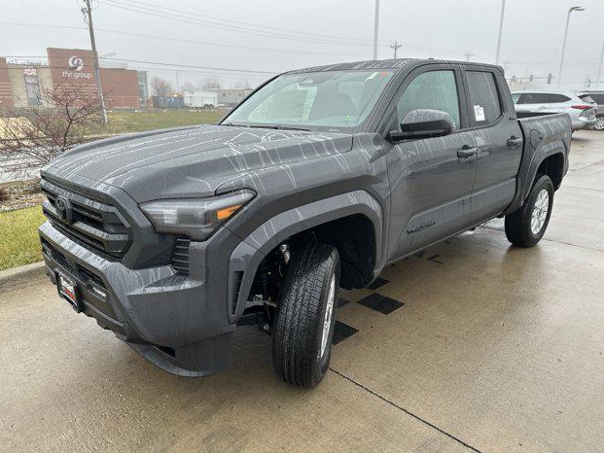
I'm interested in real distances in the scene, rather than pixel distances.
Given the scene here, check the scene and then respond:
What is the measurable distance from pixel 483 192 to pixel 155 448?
3.13 metres

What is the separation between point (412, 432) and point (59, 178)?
2230 mm

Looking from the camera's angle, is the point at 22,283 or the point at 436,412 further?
the point at 22,283

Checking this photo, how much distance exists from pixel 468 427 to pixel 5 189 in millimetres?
9171

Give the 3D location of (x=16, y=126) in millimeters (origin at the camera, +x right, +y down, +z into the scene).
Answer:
(-4936, -1721, 7982)

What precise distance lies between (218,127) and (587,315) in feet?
10.3

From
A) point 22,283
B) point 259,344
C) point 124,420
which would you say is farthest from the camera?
point 22,283

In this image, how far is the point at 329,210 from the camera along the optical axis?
8.04 ft

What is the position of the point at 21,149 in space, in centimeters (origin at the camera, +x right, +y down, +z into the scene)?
(-488, -135, 805)

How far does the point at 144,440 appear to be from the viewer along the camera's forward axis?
91.1 inches

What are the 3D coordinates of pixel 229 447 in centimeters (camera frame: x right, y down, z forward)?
(-36, 108, 227)

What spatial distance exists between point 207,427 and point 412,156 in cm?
205

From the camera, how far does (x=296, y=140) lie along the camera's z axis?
2.58m

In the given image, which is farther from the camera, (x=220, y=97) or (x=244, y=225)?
(x=220, y=97)

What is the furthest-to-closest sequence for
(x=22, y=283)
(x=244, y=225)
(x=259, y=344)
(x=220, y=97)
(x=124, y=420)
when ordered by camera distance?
1. (x=220, y=97)
2. (x=22, y=283)
3. (x=259, y=344)
4. (x=124, y=420)
5. (x=244, y=225)

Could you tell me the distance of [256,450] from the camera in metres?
2.24

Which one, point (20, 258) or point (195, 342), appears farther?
point (20, 258)

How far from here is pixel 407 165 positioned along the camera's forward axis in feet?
9.95

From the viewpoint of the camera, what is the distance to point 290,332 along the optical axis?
7.88 feet

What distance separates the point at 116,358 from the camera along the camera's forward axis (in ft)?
9.98

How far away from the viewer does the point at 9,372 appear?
9.50ft

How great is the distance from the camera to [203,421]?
2.45 m

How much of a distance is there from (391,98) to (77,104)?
7.01 meters
